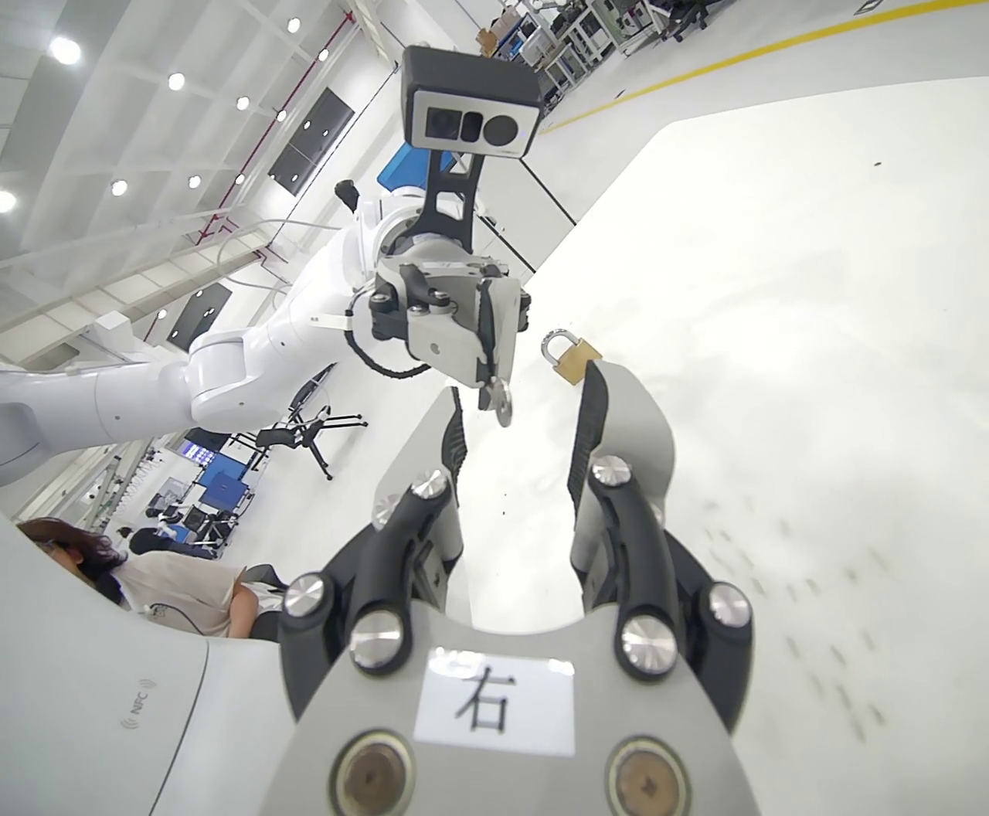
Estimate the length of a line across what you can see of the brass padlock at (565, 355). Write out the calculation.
Real size ≈ 4.4 cm
Edges: (554, 369), (581, 338)
Apparent size = √((581 − 554)² + (369 − 338)²) = 41 px
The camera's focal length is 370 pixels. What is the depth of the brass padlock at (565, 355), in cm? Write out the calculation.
Distance = focal length × real size / apparent size = 370 × 4.4 / 41 = 39.7 cm
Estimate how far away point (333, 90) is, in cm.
500.4
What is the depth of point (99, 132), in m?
3.21
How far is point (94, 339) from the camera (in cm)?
420.2
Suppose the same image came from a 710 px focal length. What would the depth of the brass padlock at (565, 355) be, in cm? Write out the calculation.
Distance = focal length × real size / apparent size = 710 × 4.4 / 41 = 76.2 cm
